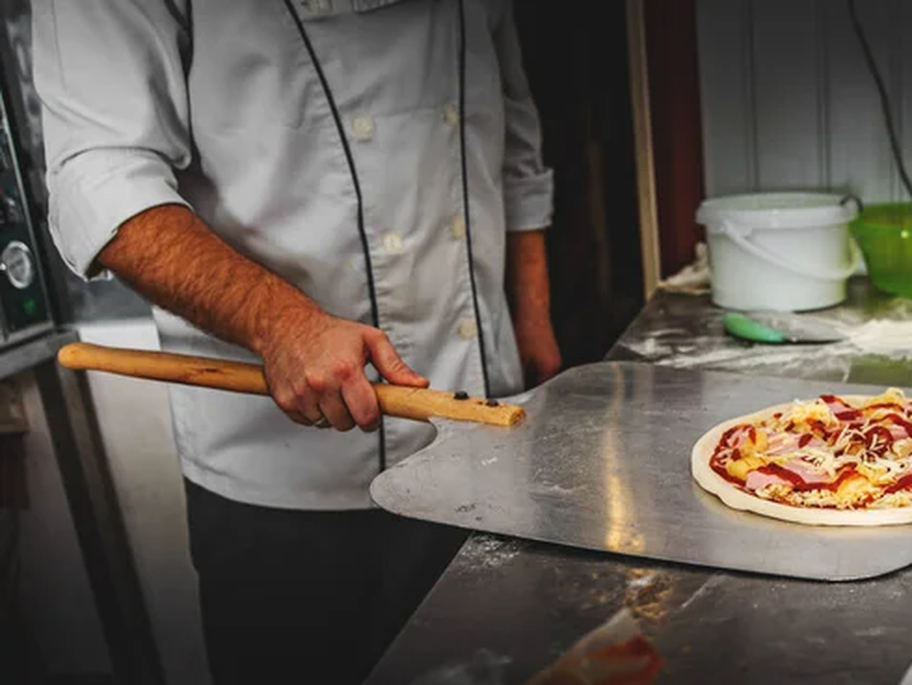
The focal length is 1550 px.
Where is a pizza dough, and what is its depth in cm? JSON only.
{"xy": [862, 514], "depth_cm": 132.0}
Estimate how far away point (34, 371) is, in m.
2.08
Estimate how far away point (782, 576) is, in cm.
124.4
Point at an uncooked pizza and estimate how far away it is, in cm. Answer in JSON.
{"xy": [866, 460], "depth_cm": 142.6}
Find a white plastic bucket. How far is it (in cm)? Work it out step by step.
Pixel: (778, 250)
Endpoints: (710, 250), (851, 250)
Size in pixels = 851 - 710 = 141 px
Actual size ≈ 18.2 cm
Distance from the camera = focal length * actual size / size in pixels = 1550 * 18.2 / 141 = 200.1 cm
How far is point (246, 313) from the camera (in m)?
1.52
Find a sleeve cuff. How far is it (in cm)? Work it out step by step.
Pixel: (105, 200)
Endpoints: (54, 242), (157, 157)
Size in pixels = sqrt((157 - 54)^2 + (242 - 157)^2) = 134 px
Actual size ≈ 13.2 cm
Distance from the camera = focal length * actual size / size in pixels = 1550 * 13.2 / 134 = 152.7 cm
